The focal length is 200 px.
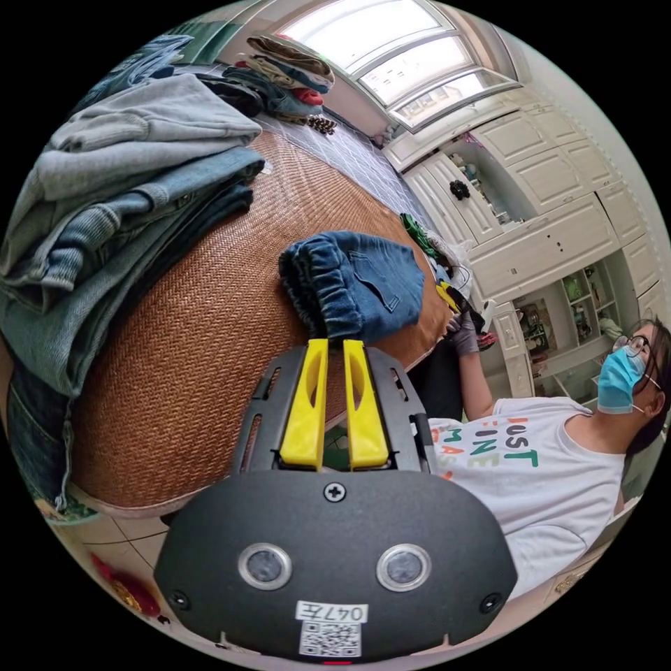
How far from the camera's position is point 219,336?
7.53 inches

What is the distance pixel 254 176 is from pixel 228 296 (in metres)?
0.321

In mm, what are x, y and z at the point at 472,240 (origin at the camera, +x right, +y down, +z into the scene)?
(1456, -1096, 1668)

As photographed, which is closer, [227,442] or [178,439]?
[178,439]

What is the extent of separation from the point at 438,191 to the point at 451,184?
198 mm

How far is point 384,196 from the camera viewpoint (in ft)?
3.677

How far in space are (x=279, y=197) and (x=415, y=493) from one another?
0.493m

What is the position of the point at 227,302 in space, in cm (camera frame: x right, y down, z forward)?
(-12.9, -4.5, 20.6)

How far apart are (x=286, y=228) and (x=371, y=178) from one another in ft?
4.213

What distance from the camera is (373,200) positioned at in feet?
2.933

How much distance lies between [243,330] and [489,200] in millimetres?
3296

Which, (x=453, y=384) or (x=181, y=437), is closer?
(x=181, y=437)

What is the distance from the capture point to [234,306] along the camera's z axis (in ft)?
0.694

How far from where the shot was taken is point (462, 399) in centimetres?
70.1

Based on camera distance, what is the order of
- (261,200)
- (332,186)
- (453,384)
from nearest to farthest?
(261,200)
(332,186)
(453,384)

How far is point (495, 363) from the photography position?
2.156 metres

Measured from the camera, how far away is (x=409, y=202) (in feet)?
6.043

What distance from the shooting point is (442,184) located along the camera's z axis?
5.602 ft

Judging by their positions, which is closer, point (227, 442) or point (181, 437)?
point (181, 437)

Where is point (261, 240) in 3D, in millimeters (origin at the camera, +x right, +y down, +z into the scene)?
(-123, -161, 276)

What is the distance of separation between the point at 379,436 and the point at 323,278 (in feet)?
0.673

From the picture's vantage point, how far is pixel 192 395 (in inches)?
6.20

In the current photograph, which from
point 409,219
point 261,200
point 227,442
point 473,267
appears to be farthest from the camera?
point 473,267
